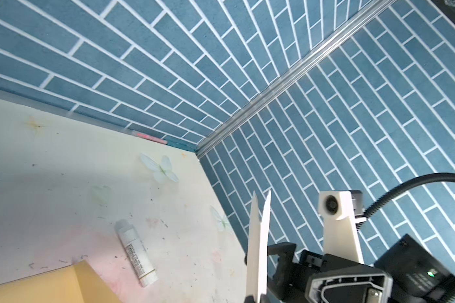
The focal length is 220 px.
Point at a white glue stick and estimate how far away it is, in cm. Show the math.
Position in the image: (128, 235)
Edge pixels: (121, 219), (151, 283)
Size in the image = sqrt((151 - 121)**2 + (283 - 219)**2) = 71 px
Actual size ~ 12.0 cm
Depth = focal length * actual size / size in the image = 220 * 12.0 / 71 = 37.2 cm
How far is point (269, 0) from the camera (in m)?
0.46
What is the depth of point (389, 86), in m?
0.64
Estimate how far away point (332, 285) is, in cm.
17.9
